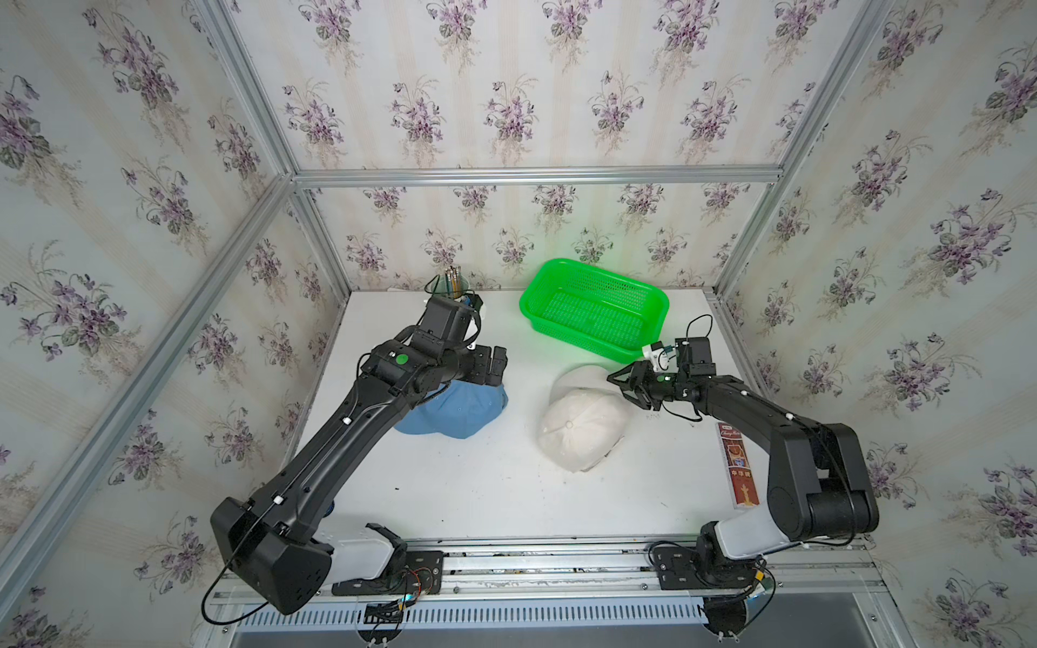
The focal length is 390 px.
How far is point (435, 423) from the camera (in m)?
0.889
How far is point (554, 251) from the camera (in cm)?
117.0
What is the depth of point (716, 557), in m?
0.658
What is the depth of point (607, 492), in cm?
85.4
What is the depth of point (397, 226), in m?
1.104
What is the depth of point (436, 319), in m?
0.539
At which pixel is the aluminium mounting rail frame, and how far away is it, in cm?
(498, 593), 73.1 cm
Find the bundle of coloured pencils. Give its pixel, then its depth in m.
(453, 275), 1.022 m
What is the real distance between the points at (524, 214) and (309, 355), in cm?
70.0
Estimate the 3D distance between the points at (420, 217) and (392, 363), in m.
0.696
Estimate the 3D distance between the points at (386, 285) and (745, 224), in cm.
106.5
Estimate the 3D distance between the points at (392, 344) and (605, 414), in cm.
48.2
